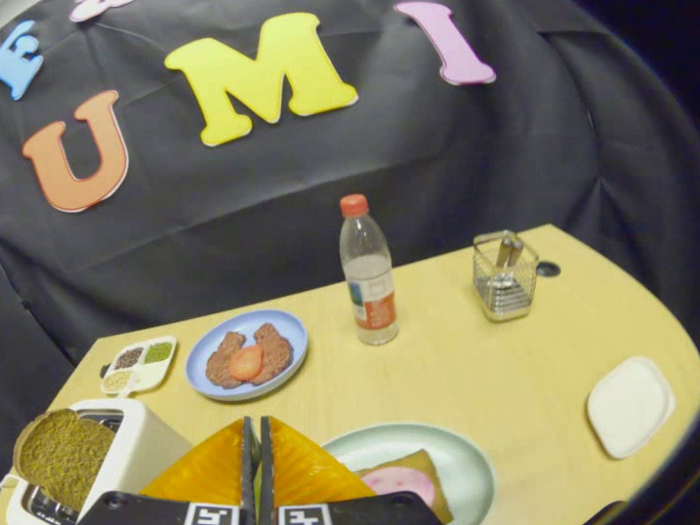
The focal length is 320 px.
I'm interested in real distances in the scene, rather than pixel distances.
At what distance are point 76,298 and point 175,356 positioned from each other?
46.8cm

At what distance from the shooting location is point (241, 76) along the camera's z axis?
55.9 cm

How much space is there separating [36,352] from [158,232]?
1.974 feet

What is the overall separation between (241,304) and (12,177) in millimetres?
827

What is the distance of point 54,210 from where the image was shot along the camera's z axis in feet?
1.777

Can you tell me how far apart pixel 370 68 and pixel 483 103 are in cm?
30.4

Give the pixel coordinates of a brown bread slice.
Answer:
[64, 458]

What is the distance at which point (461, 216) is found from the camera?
2.559ft

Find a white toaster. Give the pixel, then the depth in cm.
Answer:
(138, 443), 15.0 cm

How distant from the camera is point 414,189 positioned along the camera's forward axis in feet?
2.390

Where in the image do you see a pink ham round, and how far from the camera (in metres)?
[401, 484], 0.212 metres

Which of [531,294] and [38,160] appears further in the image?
[38,160]

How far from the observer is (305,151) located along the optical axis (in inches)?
25.95

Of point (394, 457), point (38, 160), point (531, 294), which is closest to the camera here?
point (394, 457)

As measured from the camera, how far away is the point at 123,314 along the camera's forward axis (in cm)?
69.2

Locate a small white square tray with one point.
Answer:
[629, 406]

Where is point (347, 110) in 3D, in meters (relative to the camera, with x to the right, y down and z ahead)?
(0.017, -0.390, 0.634)

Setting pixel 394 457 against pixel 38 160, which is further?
pixel 38 160

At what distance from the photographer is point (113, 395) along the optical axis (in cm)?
39.5

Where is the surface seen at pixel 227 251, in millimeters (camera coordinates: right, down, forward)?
(-286, -33, 706)

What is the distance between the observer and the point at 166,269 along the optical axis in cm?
68.6

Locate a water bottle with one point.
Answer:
(369, 272)

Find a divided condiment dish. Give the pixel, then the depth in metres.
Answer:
[138,365], 0.458 metres
